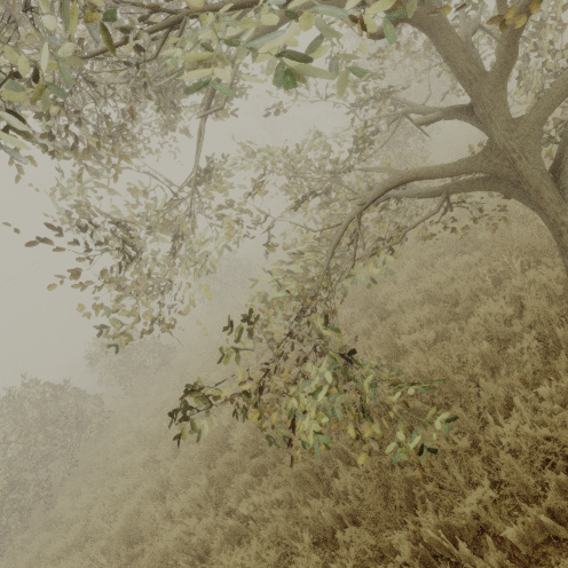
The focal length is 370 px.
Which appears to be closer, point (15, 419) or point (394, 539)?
point (394, 539)

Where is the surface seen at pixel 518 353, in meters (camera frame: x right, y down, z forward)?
(2.79, 0.81, 4.64)

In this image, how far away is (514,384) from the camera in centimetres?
441

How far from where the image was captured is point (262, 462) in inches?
229

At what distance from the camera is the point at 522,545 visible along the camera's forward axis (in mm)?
3229

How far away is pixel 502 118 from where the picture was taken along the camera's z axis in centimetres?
360

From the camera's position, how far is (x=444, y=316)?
20.6 ft

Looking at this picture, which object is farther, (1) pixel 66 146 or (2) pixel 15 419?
(2) pixel 15 419

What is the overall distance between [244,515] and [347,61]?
273 inches

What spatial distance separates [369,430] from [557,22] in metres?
5.16

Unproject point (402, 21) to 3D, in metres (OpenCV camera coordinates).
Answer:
(1.04, -2.34, 3.17)

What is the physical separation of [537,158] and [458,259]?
3252 millimetres

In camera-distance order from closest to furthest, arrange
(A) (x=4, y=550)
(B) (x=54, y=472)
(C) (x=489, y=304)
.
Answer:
1. (C) (x=489, y=304)
2. (A) (x=4, y=550)
3. (B) (x=54, y=472)

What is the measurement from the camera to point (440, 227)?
8.81 meters

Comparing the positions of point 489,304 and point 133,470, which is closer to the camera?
point 489,304

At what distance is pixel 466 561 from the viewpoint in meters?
3.38

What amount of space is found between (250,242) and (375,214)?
85.9 ft

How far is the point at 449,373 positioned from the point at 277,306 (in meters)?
2.29

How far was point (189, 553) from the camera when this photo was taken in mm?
5458

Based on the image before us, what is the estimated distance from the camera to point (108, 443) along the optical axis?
471 inches

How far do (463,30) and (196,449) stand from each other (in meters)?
7.75

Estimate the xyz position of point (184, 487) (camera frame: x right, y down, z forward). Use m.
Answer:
(-1.87, 3.77, 7.01)

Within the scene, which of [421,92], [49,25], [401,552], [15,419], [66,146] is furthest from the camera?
[421,92]
